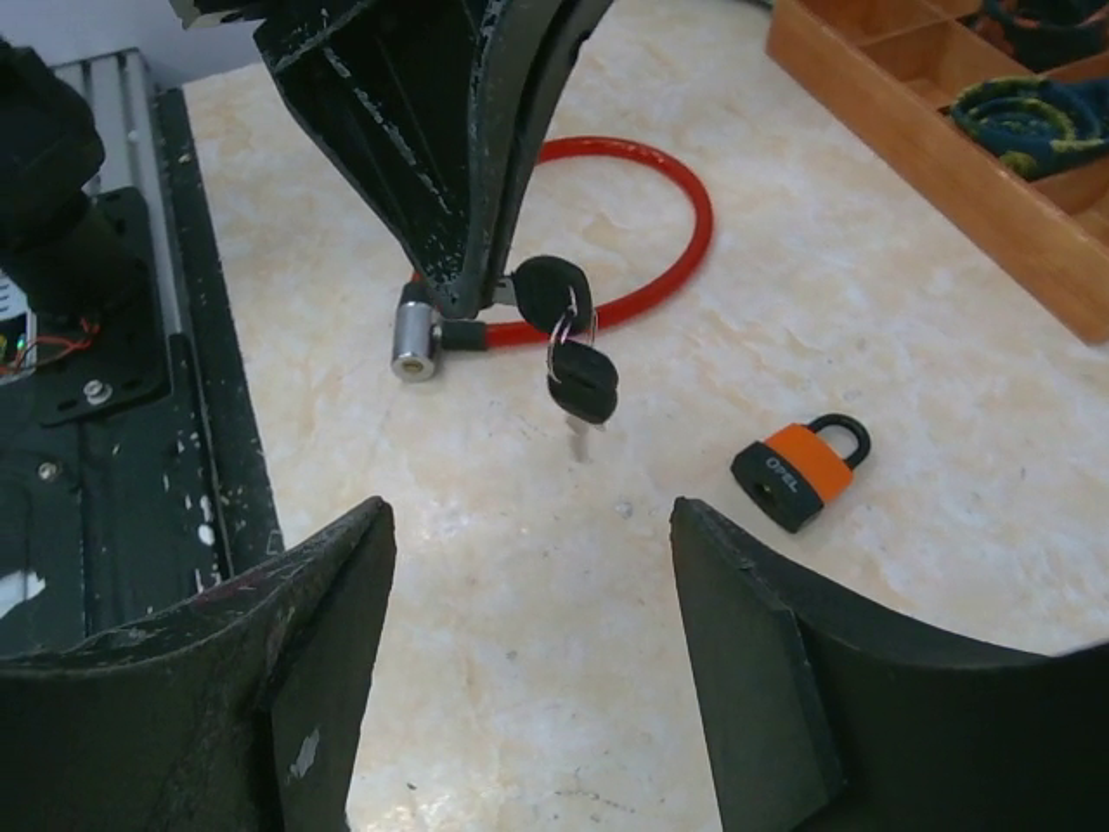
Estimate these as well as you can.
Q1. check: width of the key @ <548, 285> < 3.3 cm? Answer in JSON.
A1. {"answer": true}

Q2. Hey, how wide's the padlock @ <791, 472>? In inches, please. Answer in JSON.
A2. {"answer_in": 1.6}

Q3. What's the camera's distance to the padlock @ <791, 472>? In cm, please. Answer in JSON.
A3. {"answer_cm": 32.4}

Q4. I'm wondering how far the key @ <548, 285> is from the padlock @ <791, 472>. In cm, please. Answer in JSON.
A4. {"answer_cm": 19.4}

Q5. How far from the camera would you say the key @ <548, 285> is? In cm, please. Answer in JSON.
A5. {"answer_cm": 18.0}

